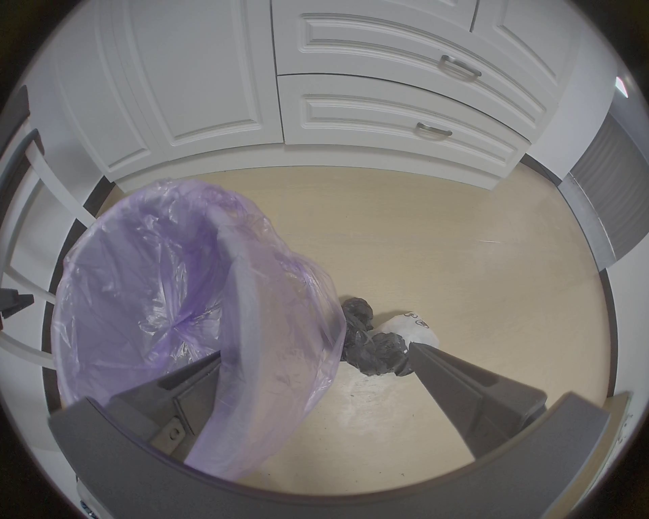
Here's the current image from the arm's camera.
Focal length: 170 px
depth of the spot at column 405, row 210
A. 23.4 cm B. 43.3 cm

B.

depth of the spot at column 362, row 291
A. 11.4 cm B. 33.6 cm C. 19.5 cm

B.

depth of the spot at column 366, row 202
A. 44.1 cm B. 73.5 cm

A.

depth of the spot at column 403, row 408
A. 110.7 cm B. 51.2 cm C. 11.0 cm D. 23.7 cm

D.

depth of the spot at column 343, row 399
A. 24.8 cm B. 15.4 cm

A.

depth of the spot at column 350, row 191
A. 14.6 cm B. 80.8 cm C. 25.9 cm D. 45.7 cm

D.

